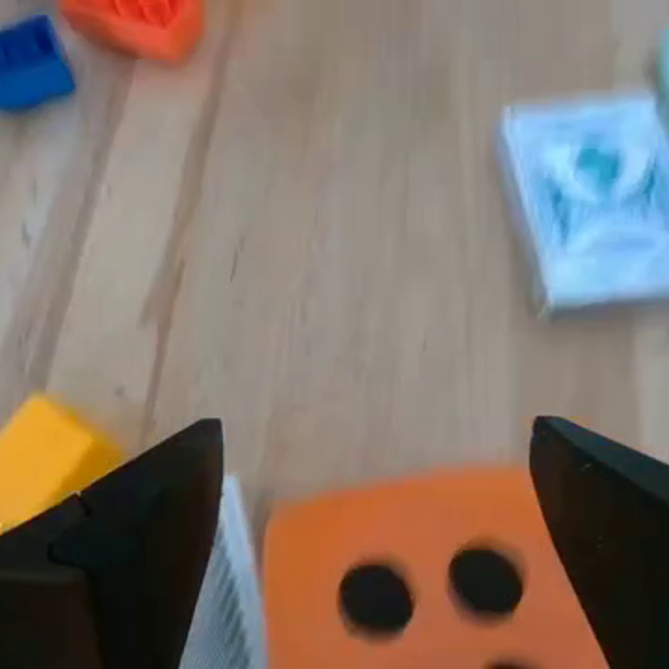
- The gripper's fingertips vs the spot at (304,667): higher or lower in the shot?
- In the shot, the gripper's fingertips appear higher than the spot at (304,667).
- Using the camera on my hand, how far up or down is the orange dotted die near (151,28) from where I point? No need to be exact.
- Seen from the wrist camera, the orange dotted die near (151,28) sits off the gripper axis vertically, at 94 mm up.
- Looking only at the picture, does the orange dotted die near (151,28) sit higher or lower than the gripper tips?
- The orange dotted die near (151,28) is higher in the picture.
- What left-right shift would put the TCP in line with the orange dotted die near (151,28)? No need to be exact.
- The left/right gap between the gripper fingers and the orange dotted die near (151,28) measures 90 mm to the left.
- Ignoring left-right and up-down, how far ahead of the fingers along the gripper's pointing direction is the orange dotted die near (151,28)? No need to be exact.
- The along-axis distance from the fingertips to the orange dotted die near (151,28) works out to 221 mm.
